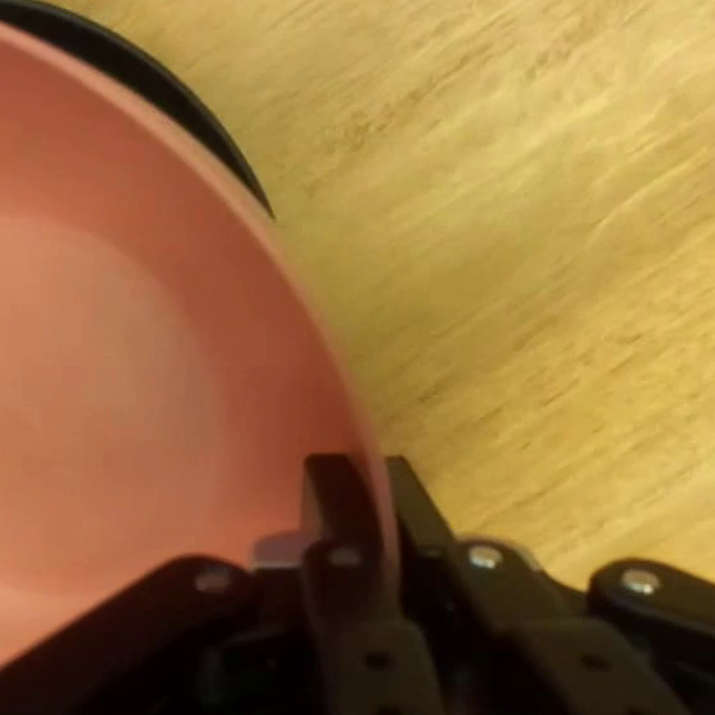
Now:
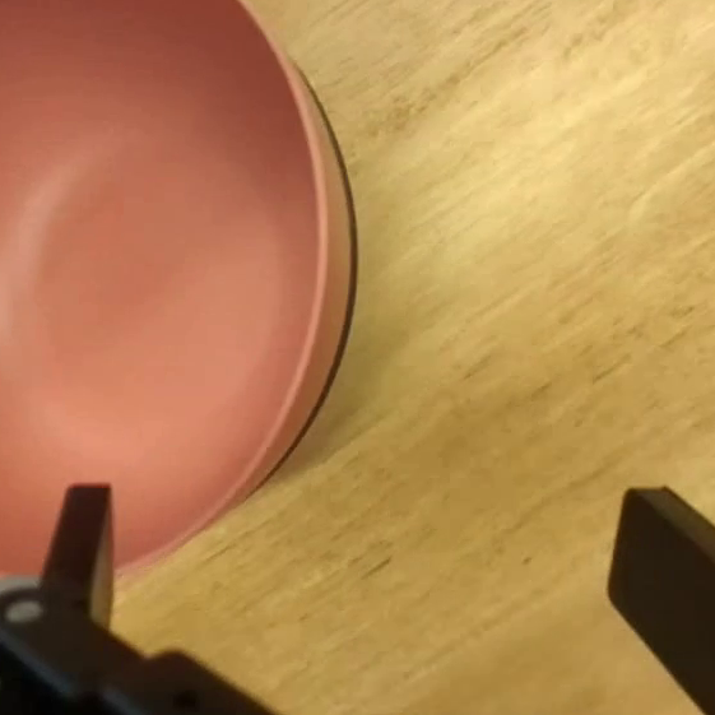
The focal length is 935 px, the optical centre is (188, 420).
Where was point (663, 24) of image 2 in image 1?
[629, 47]
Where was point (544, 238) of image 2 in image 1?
[501, 265]
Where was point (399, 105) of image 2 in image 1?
[358, 122]
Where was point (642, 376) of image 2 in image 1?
[589, 400]
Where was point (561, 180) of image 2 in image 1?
[520, 206]
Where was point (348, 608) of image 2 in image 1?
hidden
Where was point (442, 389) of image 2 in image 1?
[396, 412]
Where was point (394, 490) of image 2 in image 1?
hidden
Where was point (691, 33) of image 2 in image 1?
[656, 58]
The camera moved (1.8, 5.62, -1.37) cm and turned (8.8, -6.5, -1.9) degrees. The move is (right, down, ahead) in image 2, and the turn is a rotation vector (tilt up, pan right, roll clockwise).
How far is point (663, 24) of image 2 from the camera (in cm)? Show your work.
Same point in image 1: (629, 47)
Lens distortion: small
Without the rotation = (629, 47) rotated by (-8.8, 6.5, 1.9) degrees = (751, 204)
Disparity in y = 204 − 24 = 180 px
Pixels from centre = 204 − 420 = -216 px
Depth = (focal length × move down − pixels from centre × move ahead) ÷ disparity = (935 × 5.62 − (-216) × (-1.37)) ÷ 180 = (5254.7 − 295.92) ÷ 180 = 4958.78 ÷ 180 = 27.5 cm
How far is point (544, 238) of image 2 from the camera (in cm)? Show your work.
Same point in image 1: (501, 265)
Lens distortion: small
Without the rotation = (501, 265) rotated by (-8.8, 6.5, 1.9) degrees = (622, 419)
Disparity in y = 419 − 238 = 181 px
Pixels from centre = 419 − 420 = -1 px
Depth = (focal length × move down − pixels from centre × move ahead) ÷ disparity = (935 × 5.62 − (-1) × (-1.37)) ÷ 181 = (5254.7 − 1.37) ÷ 181 = 5253.33 ÷ 181 = 29.0 cm
